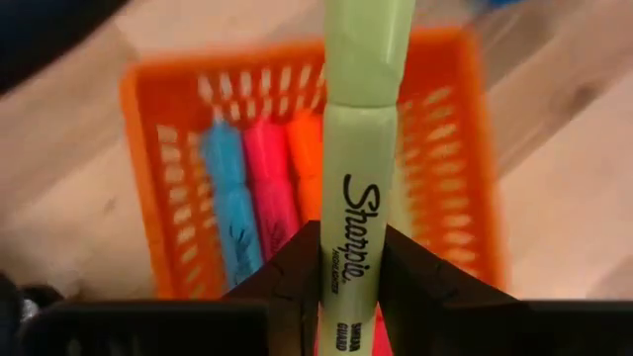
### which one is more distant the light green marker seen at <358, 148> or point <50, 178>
Point <50, 178> is the more distant one.

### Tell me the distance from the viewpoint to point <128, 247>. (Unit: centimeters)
Close to 15.1 centimeters.

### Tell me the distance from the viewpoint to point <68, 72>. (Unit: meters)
About 0.146 meters.

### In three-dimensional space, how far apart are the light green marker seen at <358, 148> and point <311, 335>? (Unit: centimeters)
Just about 4.2 centimeters.

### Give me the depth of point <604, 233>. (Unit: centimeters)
Point <604, 233> sits about 19.4 centimeters away.

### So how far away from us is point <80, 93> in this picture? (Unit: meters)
It's 0.147 meters away.

